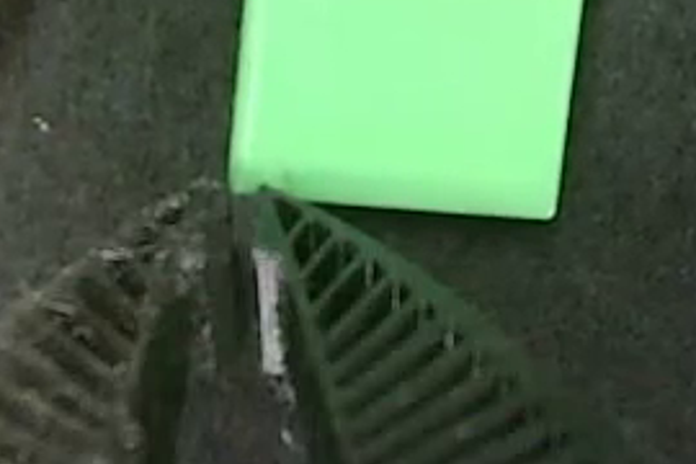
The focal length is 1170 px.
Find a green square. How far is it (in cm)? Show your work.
Location: (421, 37)
Edge pixels: (241, 24), (577, 61)
Size in the image = sqrt((577 - 241)**2 + (61 - 24)**2) = 338 px
Physical size ~ 3.7 cm
Distance from the camera = focal length * physical size / size in the image = 1170 * 3.7 / 338 = 12.8 cm
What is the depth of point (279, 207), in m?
0.124
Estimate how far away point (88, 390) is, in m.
0.097
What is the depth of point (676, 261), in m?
0.141
